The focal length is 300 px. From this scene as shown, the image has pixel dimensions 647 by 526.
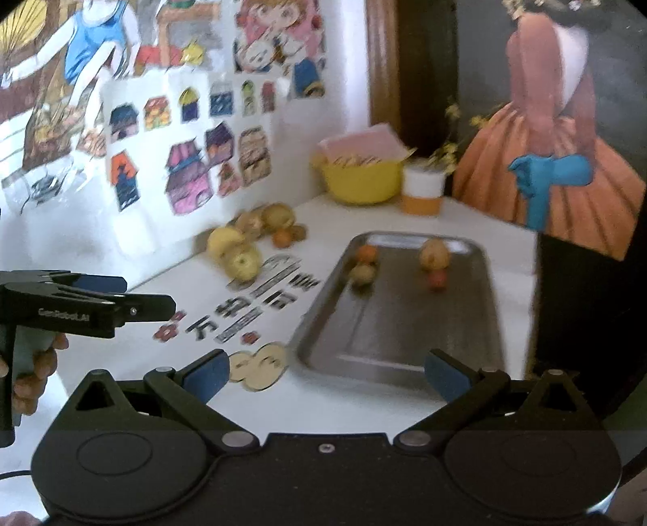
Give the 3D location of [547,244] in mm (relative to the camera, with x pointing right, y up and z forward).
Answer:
(649, 99, 715)

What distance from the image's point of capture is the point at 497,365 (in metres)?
0.232

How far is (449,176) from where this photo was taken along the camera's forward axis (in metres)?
0.822

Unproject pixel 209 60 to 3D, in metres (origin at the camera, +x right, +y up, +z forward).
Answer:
(-0.184, 0.340, 0.355)

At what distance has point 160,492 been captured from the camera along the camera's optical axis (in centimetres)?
3.6

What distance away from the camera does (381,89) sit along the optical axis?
595mm

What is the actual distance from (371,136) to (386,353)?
48.3 cm

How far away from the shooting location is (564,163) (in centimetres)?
57.8

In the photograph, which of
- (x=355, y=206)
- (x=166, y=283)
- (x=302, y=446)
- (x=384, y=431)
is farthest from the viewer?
(x=355, y=206)

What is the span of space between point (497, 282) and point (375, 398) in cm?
25.4

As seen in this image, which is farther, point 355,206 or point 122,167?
point 355,206

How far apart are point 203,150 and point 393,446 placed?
1.525 feet

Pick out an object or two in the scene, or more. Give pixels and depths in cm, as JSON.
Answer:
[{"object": "yellow bowl", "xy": [362, 182], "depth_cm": 55.9}, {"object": "brownish fruit", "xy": [363, 274], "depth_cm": 38.1}, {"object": "metal tray", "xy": [404, 344], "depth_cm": 29.4}, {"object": "white-and-orange cup", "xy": [423, 192], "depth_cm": 53.2}, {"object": "small red fruit", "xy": [437, 279], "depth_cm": 36.0}, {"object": "white table", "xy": [364, 409], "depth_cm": 23.5}]

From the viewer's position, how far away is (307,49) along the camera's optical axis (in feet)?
1.652

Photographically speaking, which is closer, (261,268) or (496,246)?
(261,268)

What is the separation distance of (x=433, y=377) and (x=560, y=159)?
82.8cm

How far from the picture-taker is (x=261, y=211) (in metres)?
0.562

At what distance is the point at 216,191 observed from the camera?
45.2 cm
